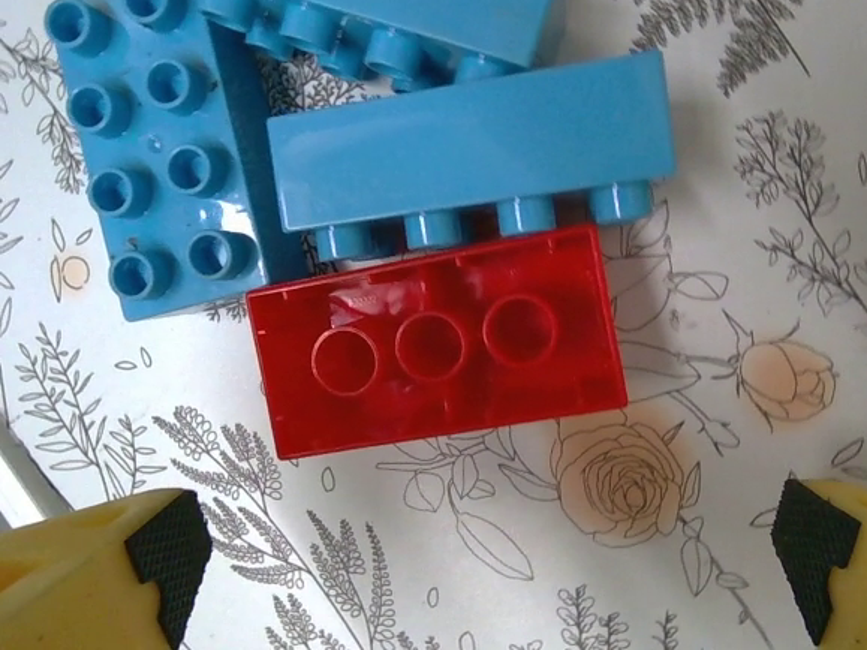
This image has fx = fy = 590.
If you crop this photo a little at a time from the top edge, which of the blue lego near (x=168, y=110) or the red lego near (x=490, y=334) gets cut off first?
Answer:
the blue lego
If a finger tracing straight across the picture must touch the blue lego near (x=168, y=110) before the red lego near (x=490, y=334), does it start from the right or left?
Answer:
left
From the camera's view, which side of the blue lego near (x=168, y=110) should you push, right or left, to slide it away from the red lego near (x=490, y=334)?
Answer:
right
